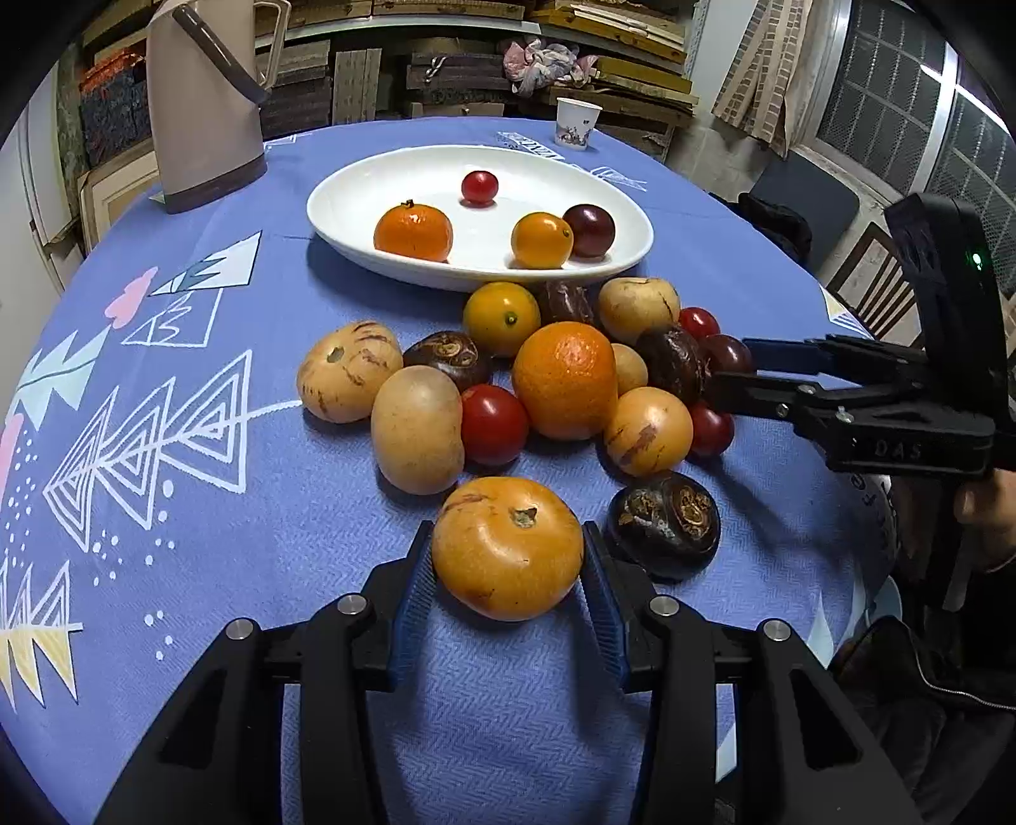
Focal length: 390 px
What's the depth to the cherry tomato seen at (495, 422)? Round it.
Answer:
14 cm
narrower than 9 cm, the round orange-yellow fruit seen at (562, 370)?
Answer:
Yes
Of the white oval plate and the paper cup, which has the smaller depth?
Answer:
The white oval plate
